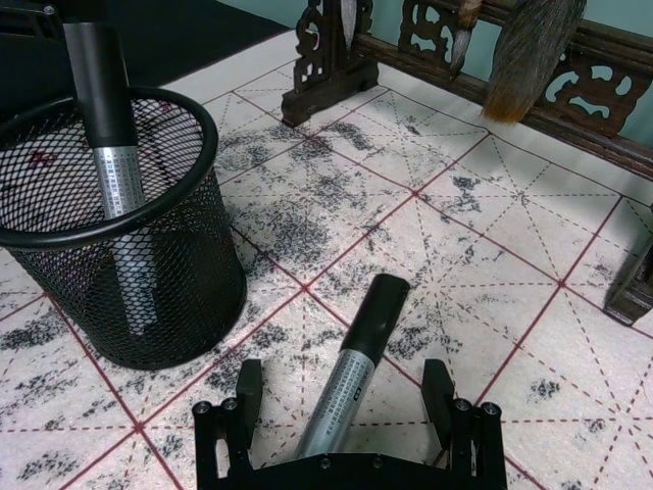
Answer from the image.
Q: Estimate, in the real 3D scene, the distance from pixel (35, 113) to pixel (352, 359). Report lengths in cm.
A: approx. 17.0 centimetres
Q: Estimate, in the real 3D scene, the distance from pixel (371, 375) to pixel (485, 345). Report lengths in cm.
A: approx. 6.1 centimetres
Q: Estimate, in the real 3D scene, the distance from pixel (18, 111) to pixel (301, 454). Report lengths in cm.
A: approx. 33.8 centimetres
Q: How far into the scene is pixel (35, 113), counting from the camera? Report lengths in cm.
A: approx. 16.6 centimetres
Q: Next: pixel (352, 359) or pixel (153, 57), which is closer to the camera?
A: pixel (352, 359)
